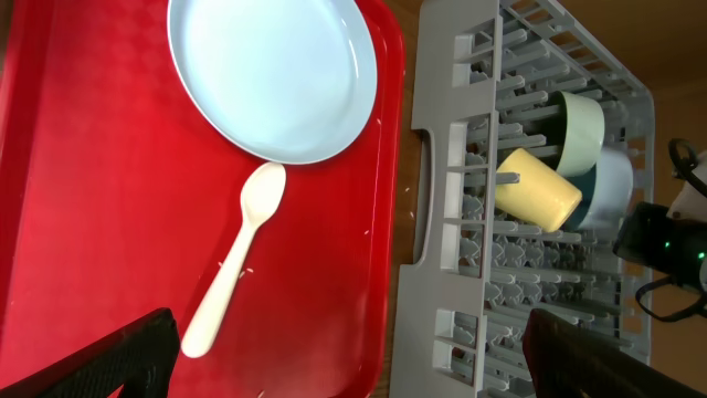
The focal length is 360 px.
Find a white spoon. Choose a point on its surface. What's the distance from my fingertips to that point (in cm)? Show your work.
Where the fingertips would meet: at (350, 327), depth ≈ 9.5 cm
White spoon: at (263, 188), depth ≈ 29.1 cm
Forward = object depth − fingertip depth = 29.1 − 9.5 = 19.6 cm
Right of the fingertips ≈ -7.3 cm
Down from the fingertips ≈ -4.3 cm
Distance = √(forward² + right² + down²) = √(19.6² + (-7.3)² + (-4.3)²) = 21.4 cm
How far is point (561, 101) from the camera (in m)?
0.434
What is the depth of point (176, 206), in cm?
26.1
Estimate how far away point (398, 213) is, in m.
0.395
